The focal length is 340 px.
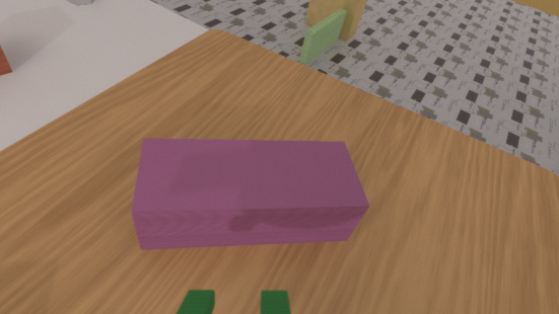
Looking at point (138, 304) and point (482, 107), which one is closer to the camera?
point (138, 304)

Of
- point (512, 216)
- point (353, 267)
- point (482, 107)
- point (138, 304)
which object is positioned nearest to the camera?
point (138, 304)

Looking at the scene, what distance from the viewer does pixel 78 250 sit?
0.17m

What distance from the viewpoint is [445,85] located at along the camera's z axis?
7.265ft

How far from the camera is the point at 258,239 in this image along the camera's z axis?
0.625 ft

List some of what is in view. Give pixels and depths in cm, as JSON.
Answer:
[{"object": "block", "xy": [245, 192], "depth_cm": 17.2}]

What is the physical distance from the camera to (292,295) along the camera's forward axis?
17.9cm

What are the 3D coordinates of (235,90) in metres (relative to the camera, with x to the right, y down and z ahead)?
(-0.038, -0.058, 0.290)

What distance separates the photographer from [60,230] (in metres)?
0.18

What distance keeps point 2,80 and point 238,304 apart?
0.816ft

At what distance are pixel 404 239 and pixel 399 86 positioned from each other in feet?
6.75

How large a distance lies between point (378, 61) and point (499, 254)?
2.24 meters

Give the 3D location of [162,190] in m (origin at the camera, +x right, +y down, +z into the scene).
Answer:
(-0.058, 0.017, 0.164)

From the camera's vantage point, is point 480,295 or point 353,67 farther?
point 353,67

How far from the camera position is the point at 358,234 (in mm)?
213

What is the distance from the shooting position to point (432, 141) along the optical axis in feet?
0.95

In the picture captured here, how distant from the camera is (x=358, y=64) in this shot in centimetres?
220.8

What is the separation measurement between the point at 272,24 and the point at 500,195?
2.34 meters
